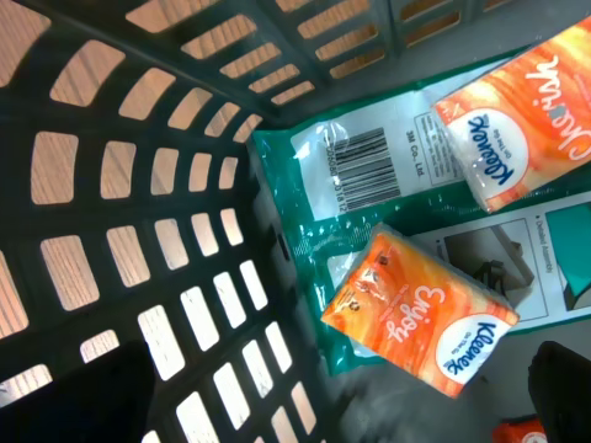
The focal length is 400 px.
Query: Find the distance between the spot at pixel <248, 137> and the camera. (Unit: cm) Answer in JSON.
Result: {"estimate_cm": 20.8}
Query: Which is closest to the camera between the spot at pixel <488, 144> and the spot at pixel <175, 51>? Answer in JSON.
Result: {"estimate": "spot at pixel <175, 51>"}
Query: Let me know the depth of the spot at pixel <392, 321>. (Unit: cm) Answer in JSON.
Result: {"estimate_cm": 17.7}
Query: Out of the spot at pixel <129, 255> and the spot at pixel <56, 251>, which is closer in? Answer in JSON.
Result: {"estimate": "spot at pixel <56, 251>"}
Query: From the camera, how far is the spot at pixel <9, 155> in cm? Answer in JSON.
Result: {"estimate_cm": 11.3}
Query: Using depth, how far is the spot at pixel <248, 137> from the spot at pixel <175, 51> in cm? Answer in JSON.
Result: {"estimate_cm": 8.3}
